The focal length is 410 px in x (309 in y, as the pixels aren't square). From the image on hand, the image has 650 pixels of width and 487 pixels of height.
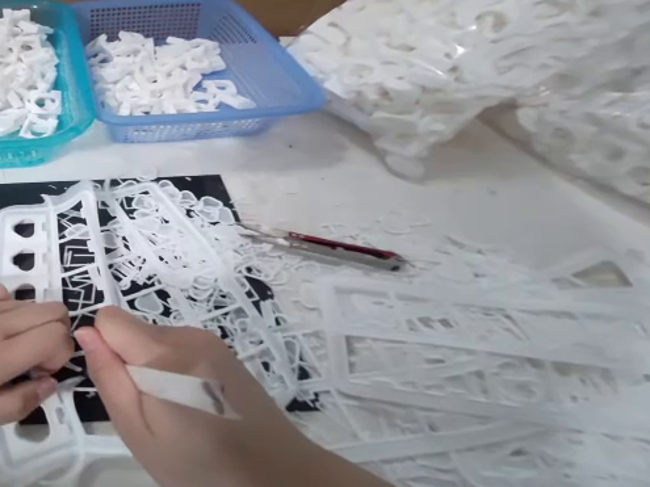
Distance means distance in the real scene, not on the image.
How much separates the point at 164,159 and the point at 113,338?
217mm

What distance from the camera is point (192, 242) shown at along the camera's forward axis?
29.8 cm

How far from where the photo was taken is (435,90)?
37.6 cm

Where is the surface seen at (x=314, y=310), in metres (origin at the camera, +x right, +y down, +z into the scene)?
(-0.007, 0.056, 0.313)

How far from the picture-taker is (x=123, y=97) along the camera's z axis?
32.4 cm

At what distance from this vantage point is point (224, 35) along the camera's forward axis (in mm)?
430

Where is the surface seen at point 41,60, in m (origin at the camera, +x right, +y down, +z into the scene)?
(-0.230, -0.225, 0.303)

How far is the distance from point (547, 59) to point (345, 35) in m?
0.124

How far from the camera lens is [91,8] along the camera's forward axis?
0.356 metres

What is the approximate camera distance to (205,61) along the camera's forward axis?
0.413m

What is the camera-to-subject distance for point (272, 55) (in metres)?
0.398

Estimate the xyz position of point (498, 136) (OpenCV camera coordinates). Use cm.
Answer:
(14.2, -13.3, 49.5)

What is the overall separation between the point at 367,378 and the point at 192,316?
0.317 feet

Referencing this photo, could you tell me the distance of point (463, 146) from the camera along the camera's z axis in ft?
1.564

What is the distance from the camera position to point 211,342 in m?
0.196
